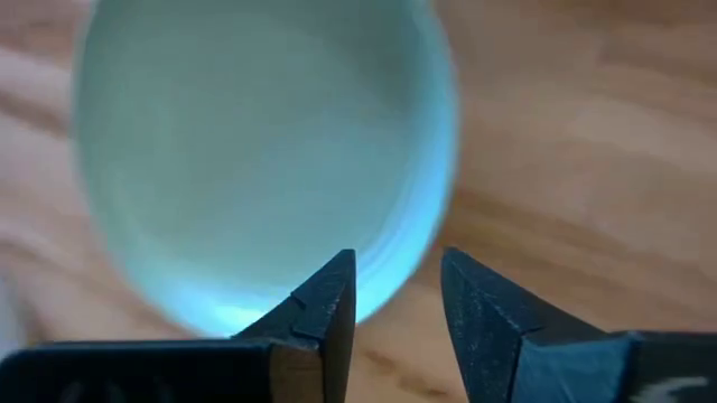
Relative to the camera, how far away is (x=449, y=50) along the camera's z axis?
161 mm

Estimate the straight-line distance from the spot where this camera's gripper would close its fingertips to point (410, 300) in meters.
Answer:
0.082

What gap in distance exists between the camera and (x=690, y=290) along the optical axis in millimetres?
147

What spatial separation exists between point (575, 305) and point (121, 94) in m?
0.252

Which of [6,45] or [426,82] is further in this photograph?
[6,45]

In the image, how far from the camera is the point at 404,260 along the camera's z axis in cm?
16.4

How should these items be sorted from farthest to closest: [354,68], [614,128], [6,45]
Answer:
[6,45] > [354,68] > [614,128]

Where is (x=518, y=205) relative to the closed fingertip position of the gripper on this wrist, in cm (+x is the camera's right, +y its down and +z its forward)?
(5.8, -1.7, 5.3)

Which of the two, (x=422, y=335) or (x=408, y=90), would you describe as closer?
(x=408, y=90)

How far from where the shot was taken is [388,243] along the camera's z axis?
0.174 meters

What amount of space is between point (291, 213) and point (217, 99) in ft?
0.244

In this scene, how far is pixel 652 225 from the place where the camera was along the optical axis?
14.8cm

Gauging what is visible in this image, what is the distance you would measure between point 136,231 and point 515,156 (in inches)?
8.01

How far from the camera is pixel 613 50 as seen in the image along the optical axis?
143 millimetres

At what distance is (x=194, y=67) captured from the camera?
19.4cm

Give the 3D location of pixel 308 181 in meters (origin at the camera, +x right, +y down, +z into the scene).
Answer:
(-0.029, -0.011, 0.187)

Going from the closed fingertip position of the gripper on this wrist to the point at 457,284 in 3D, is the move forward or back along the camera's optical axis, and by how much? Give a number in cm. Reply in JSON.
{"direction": "back", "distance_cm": 2.3}

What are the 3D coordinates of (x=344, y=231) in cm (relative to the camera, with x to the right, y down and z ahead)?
(-1.1, 1.4, 18.4)

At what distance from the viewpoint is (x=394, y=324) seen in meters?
0.189

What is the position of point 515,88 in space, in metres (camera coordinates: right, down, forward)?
(0.065, -0.049, 0.156)

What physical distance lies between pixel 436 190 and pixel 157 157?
0.161 metres

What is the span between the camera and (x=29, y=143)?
0.834 feet

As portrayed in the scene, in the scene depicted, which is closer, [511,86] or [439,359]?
[511,86]

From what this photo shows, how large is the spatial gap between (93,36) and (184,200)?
3.66 inches

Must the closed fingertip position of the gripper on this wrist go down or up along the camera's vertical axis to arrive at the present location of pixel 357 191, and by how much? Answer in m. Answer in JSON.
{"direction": "up", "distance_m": 0.024}

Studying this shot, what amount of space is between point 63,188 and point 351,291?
0.884ft

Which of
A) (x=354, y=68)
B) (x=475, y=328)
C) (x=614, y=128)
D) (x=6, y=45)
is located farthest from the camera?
(x=6, y=45)
